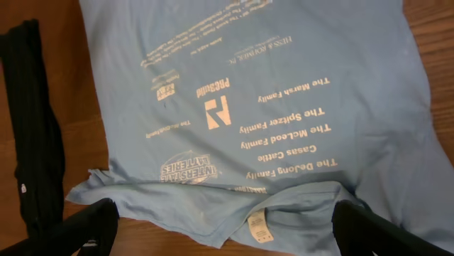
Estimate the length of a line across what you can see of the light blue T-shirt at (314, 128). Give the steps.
Real size ≈ 48.7 cm
Edges: (105, 128), (433, 128)
Apparent size = 433 - 105 = 328 px
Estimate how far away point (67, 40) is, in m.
0.497
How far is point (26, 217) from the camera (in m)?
0.602
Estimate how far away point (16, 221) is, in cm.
67.2
